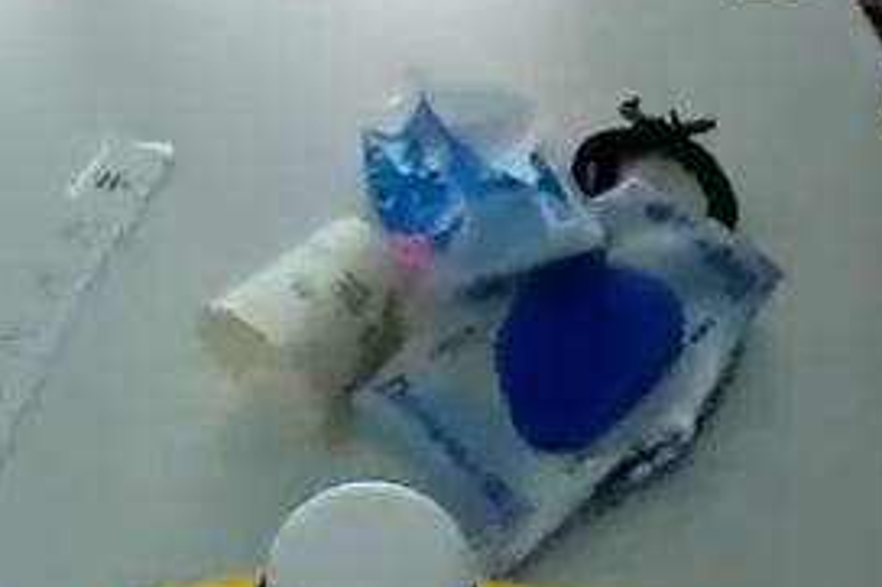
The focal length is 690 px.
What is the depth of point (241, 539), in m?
0.305
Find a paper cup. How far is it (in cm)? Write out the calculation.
Pixel: (316, 316)
Edges: (275, 264), (355, 385)
Span in the image = √((355 - 275)² + (385 - 264)²) = 145 px
Actual span ≈ 6.5 cm
Distance from the camera = focal length · actual span / span in the image = 690 · 6.5 / 145 = 30.9 cm
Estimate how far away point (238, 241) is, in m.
0.415
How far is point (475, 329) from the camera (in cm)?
33.8
